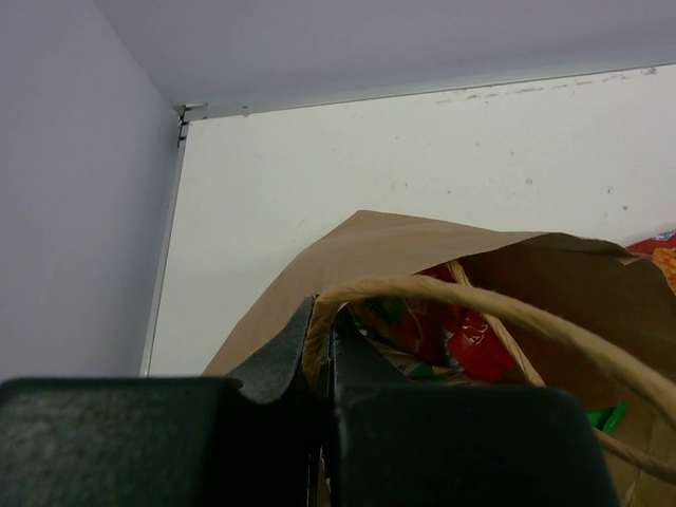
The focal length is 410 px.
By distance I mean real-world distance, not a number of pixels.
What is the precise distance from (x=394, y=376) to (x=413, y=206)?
44.9 cm

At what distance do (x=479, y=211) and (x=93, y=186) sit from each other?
0.46 metres

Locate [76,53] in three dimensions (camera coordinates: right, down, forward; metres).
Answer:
(-0.307, -0.233, 0.466)

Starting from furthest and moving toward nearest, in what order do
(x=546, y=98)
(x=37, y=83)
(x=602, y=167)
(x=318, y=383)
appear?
(x=546, y=98), (x=602, y=167), (x=37, y=83), (x=318, y=383)

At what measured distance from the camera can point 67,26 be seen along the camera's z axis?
0.46 metres

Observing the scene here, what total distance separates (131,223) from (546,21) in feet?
1.99

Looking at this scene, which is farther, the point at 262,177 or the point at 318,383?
the point at 262,177

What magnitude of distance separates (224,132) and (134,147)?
125 millimetres

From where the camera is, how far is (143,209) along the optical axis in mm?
571

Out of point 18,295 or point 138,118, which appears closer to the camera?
point 18,295

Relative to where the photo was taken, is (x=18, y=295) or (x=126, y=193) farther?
(x=126, y=193)

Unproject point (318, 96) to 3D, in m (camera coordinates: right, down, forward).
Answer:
(-0.039, -0.240, 0.615)

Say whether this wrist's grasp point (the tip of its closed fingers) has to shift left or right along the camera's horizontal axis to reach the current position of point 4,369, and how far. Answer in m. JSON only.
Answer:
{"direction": "left", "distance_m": 0.292}

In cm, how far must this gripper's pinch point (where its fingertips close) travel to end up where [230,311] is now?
37.3

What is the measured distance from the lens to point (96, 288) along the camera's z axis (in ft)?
1.56

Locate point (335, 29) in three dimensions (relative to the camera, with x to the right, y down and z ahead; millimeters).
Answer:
(-12, -299, 537)

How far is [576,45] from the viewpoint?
1.836 ft

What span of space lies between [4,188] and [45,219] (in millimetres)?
49

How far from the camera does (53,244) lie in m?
0.42

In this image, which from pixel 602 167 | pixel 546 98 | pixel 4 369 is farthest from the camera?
pixel 546 98

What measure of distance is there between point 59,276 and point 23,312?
54 mm

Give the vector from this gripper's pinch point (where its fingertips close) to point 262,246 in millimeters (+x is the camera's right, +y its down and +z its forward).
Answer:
(-96, -37, 376)

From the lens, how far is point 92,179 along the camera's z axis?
481 millimetres

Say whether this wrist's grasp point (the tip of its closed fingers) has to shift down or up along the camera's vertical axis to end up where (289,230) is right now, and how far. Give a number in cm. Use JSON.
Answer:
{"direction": "up", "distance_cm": 5.8}

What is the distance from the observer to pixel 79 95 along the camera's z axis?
1.536ft

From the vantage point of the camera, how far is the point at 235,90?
24.88 inches

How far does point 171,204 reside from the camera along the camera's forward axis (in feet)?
1.89
